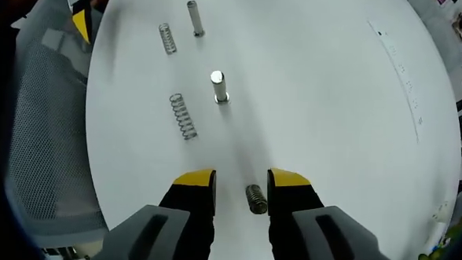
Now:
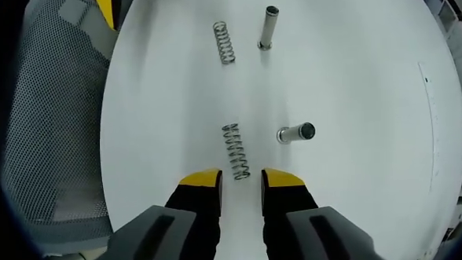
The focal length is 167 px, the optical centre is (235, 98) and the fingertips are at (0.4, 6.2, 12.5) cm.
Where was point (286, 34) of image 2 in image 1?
[223, 23]
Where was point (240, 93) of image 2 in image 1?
[183, 73]
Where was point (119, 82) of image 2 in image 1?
[97, 93]
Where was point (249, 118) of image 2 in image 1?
[192, 93]
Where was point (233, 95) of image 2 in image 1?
[178, 76]
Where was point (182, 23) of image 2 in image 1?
[139, 32]
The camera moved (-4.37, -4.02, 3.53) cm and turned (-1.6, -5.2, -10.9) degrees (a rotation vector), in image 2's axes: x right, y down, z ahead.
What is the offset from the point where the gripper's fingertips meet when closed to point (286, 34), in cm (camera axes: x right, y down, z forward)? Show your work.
In image 1: (223, 23)
Lens distortion: too large to triangulate
Estimated depth: about 18.8 cm
Right of the camera: about 6.2 cm
Down from the camera: about -7.9 cm
Offset = (right, down, depth) - fingertips = (6.2, -7.9, 18.8) - (0.4, 6.2, 12.5) = (5.8, -14.1, 6.3) cm
Between the fingers? no
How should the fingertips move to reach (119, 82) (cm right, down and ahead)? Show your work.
In image 1: (97, 93)
Lens distortion: too large to triangulate
Estimated depth: about 17.3 cm
Right of the camera: about -14.7 cm
Down from the camera: about -2.0 cm
Offset = (right, down, depth) - fingertips = (-14.7, -2.0, 17.3) - (0.4, 6.2, 12.5) = (-15.1, -8.2, 4.8) cm
Between the fingers? no
